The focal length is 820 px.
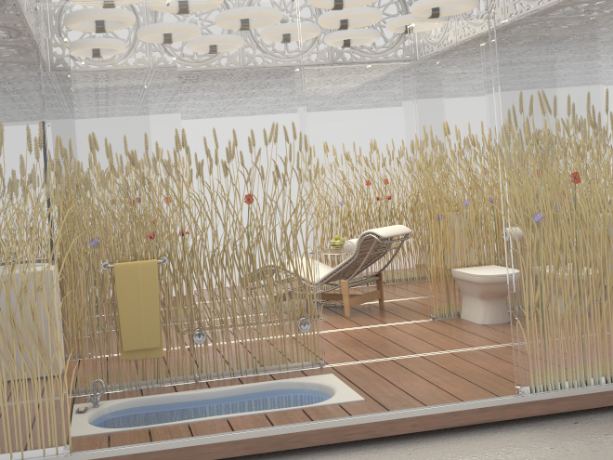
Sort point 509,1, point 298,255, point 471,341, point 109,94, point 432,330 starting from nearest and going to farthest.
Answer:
point 509,1 → point 109,94 → point 298,255 → point 471,341 → point 432,330

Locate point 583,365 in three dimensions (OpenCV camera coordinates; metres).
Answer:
(1.58, 0.77, 4.88)

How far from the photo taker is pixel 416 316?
7599 millimetres

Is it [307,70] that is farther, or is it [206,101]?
[307,70]

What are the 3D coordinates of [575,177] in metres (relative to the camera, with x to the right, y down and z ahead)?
(1.54, -0.30, 4.82)

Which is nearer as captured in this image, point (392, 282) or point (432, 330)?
point (432, 330)

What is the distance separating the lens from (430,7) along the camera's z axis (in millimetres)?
8598

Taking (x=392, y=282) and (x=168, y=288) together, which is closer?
(x=168, y=288)

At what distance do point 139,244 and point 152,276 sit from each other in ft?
0.78

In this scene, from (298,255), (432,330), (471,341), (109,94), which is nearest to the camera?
(109,94)

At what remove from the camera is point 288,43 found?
5.65 metres

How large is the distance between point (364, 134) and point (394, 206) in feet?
3.05

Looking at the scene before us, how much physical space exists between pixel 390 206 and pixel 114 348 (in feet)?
16.6

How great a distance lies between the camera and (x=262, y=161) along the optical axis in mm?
5640

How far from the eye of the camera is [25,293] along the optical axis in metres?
4.10

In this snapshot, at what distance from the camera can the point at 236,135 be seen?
559 cm

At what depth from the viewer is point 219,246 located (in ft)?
18.3

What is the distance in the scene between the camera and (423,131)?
724 centimetres

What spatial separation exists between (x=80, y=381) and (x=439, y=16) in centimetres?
583

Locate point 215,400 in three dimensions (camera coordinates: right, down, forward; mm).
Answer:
(-586, 1083, 5300)

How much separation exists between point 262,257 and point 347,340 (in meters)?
1.40

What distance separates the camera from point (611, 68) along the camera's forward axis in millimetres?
4847

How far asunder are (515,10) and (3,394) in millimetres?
3458
